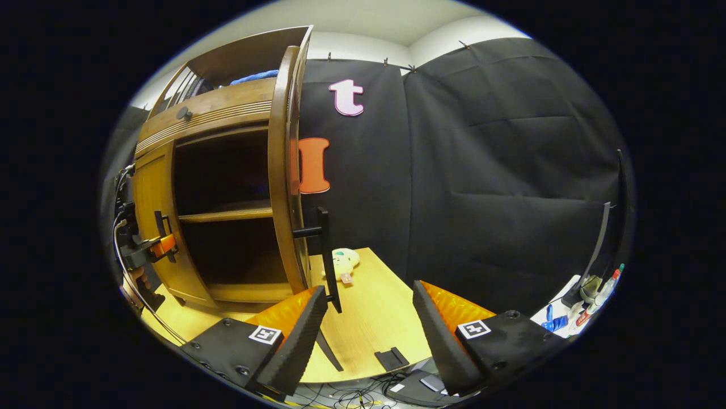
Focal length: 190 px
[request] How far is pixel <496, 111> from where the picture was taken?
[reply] ~514 mm
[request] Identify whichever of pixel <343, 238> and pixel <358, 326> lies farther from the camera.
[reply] Pixel <343, 238>
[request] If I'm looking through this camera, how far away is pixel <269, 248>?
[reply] ~754 mm
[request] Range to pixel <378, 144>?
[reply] ~943 mm
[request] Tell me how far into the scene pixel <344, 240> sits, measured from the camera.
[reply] ~1047 mm
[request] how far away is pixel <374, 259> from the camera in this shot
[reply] ~917 mm
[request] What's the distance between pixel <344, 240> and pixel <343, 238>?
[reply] ~15 mm
